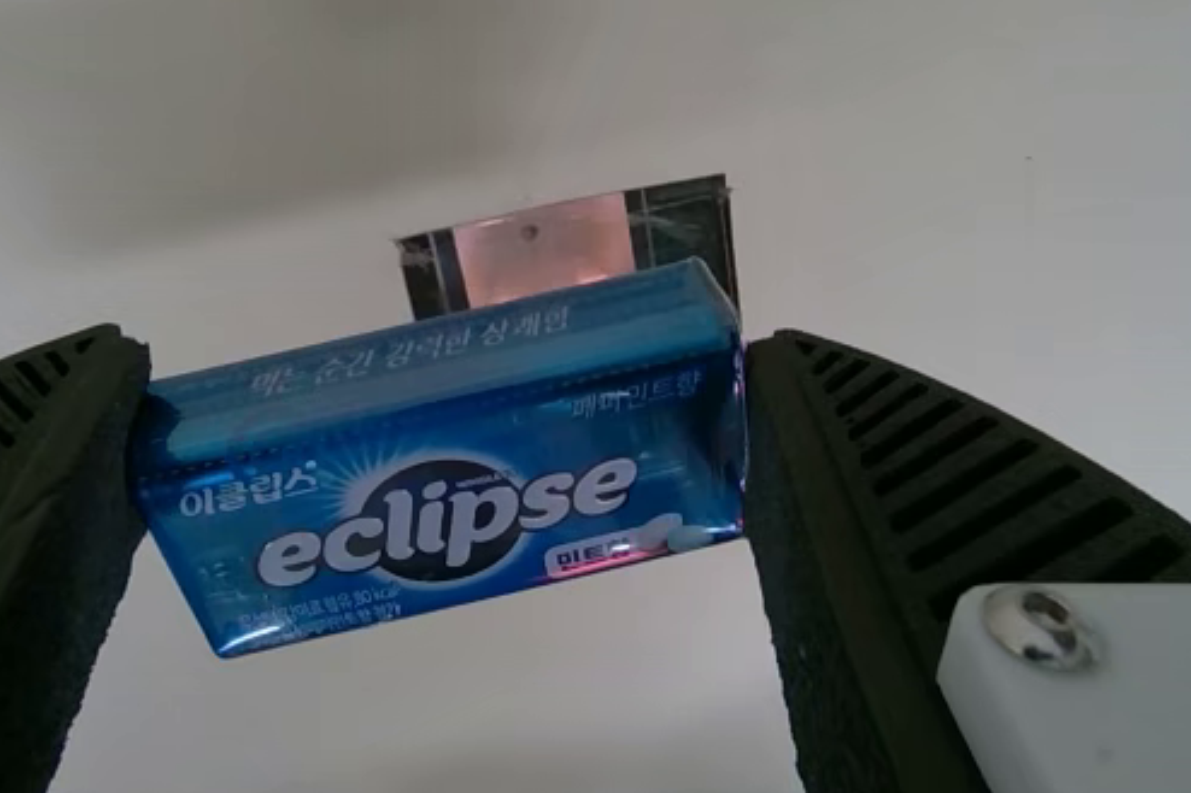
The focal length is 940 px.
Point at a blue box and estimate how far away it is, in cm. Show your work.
Pixel: (483, 454)
Edges: (150, 528), (740, 395)
Size in the image = √((740 - 150)² + (528 - 395)²) = 605 px
Actual size ≈ 7.3 cm
Distance from the camera = focal length × actual size / size in the image = 940 × 7.3 / 605 = 11.3 cm
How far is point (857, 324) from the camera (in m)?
0.20
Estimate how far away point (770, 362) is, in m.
0.11
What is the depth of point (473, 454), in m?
0.11
